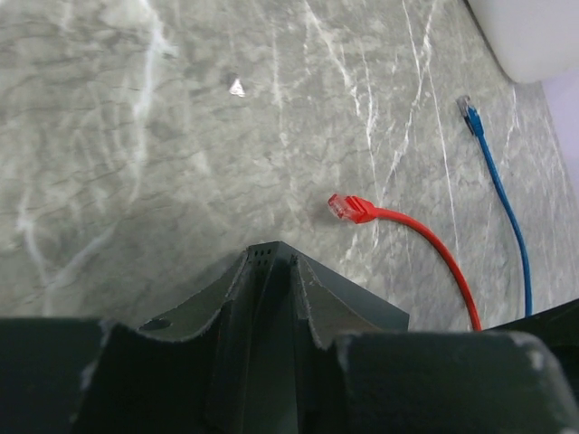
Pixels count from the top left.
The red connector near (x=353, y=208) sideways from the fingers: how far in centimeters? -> right by 4.4 cm
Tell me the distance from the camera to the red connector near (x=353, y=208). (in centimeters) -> 21.3 cm
